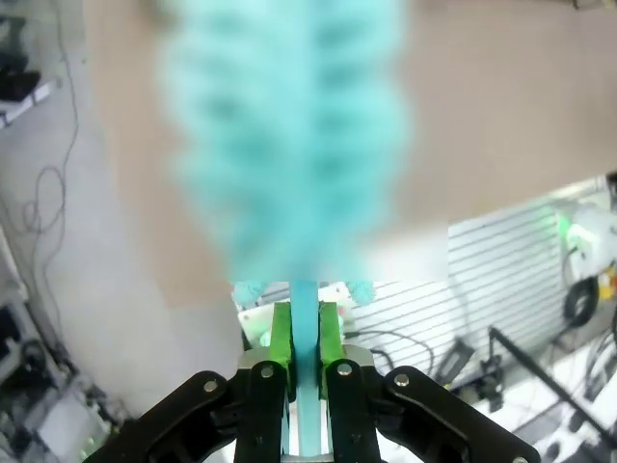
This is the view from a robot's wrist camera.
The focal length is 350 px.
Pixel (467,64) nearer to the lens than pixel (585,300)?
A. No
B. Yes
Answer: B. Yes
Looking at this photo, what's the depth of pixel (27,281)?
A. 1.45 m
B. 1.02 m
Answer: A. 1.45 m
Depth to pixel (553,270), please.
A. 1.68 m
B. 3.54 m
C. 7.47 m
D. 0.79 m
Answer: D. 0.79 m
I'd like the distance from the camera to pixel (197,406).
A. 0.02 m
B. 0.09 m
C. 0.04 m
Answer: B. 0.09 m
